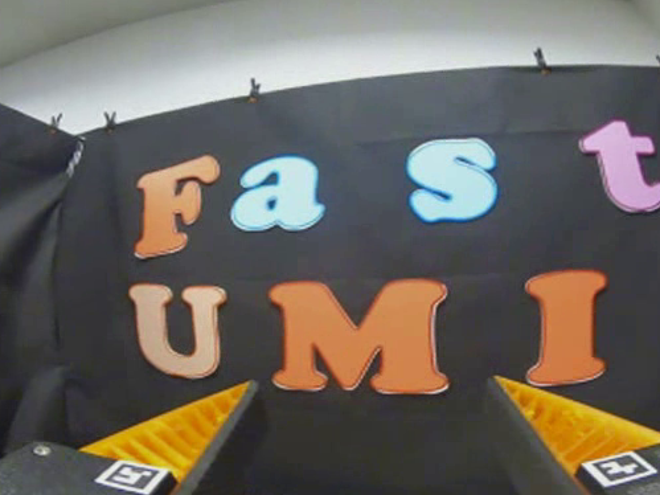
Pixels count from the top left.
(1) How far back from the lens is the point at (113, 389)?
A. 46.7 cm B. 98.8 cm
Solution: B
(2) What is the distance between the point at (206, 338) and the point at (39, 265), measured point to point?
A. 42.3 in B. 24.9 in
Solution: B
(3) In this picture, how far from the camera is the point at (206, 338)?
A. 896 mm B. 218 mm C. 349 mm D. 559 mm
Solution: A
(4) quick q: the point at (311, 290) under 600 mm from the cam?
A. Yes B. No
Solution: B
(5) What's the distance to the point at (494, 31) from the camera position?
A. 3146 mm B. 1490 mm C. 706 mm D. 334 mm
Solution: B
